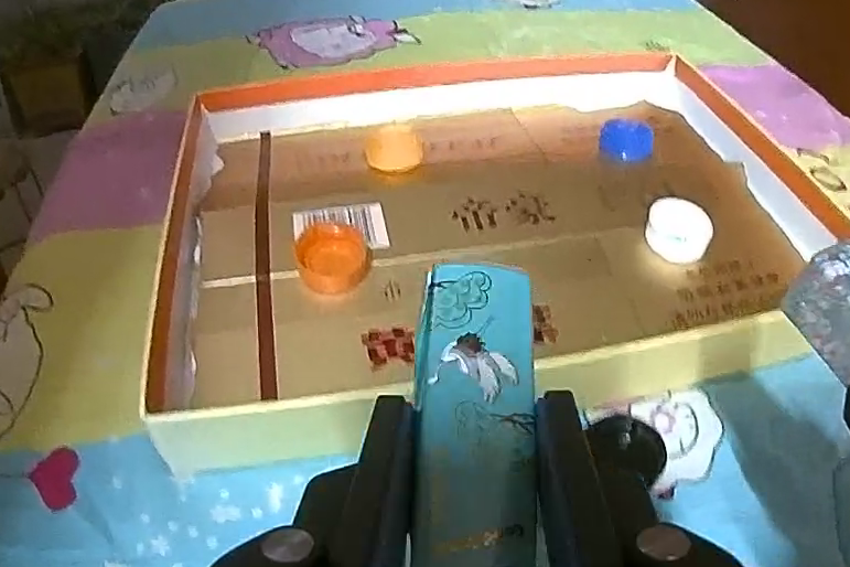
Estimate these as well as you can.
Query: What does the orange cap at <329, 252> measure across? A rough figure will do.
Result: 3 cm
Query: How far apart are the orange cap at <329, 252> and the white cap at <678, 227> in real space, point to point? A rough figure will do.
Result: 15 cm
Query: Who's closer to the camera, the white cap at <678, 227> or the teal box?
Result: the teal box
